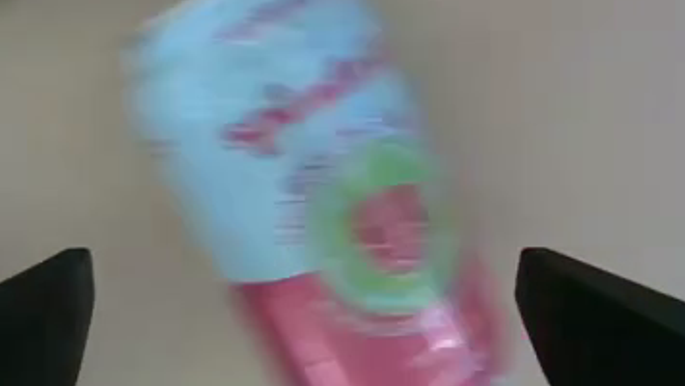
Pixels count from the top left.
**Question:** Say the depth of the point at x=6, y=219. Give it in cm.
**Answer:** roughly 20.3 cm

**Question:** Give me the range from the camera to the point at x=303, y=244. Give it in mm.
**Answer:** roughly 136 mm

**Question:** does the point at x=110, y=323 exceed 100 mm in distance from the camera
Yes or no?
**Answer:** yes

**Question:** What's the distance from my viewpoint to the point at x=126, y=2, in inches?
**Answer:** roughly 7.4 in

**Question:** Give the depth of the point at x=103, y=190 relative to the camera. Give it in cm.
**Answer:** roughly 20.3 cm

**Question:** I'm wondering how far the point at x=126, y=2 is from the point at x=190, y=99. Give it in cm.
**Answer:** roughly 7.9 cm

